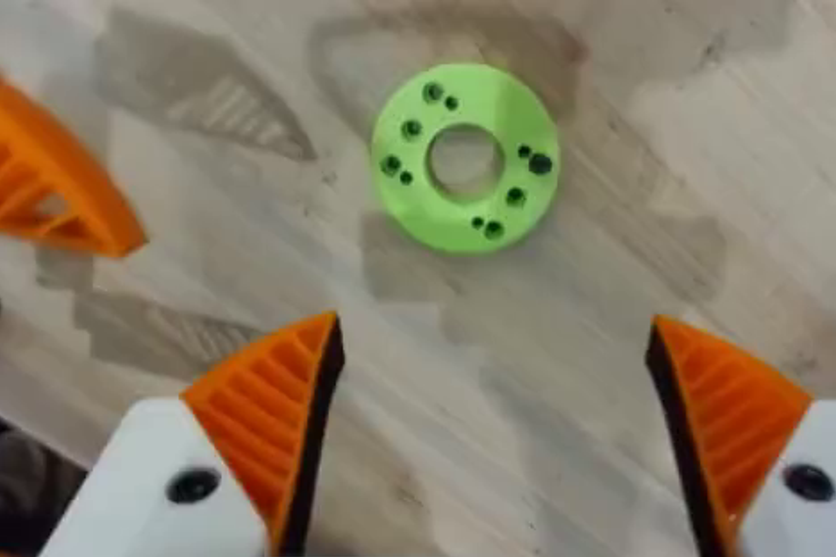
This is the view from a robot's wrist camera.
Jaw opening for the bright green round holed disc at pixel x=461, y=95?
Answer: 8.6 centimeters
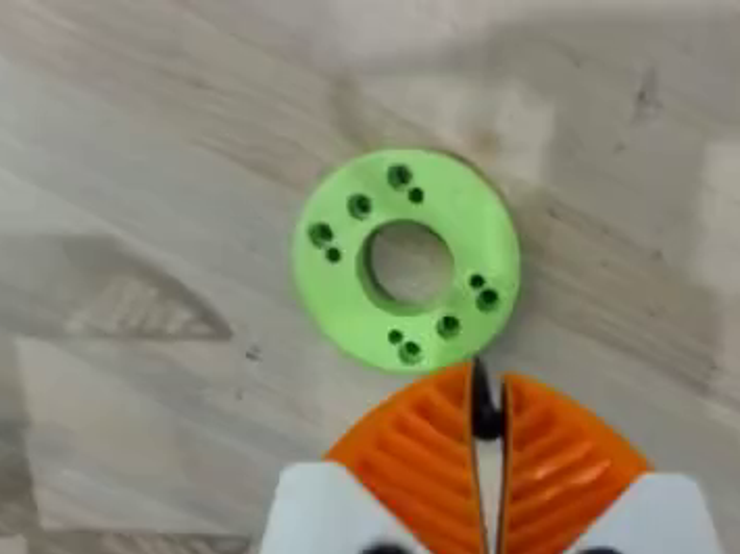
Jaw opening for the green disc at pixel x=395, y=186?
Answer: 8.6 centimeters
